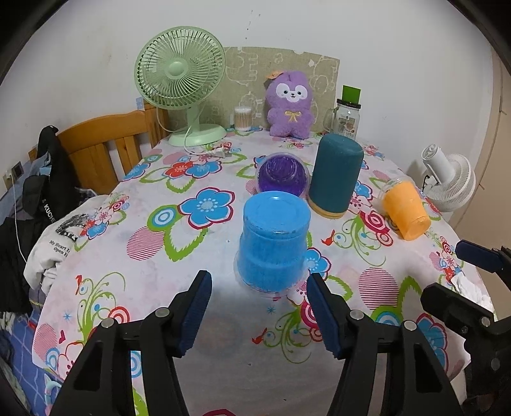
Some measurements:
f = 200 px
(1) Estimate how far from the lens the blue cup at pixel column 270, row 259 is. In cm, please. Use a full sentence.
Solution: The z-distance from the camera to the blue cup at pixel column 270, row 259 is 15 centimeters.
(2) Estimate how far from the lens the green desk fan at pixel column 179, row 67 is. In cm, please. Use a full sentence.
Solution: The z-distance from the camera to the green desk fan at pixel column 179, row 67 is 30 centimeters.
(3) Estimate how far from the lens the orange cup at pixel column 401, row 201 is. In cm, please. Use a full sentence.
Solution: The z-distance from the camera to the orange cup at pixel column 401, row 201 is 23 centimeters.
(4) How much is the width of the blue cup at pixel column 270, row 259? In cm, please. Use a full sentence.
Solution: The real-world width of the blue cup at pixel column 270, row 259 is close to 6 centimeters.
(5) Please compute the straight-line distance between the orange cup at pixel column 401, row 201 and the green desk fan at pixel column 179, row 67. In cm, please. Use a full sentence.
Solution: Measured in 3D, the distance from the orange cup at pixel column 401, row 201 to the green desk fan at pixel column 179, row 67 is 49 centimeters.
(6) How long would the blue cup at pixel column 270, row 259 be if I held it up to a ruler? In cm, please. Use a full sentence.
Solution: The span of the blue cup at pixel column 270, row 259 along its longest direction is 9 centimeters.
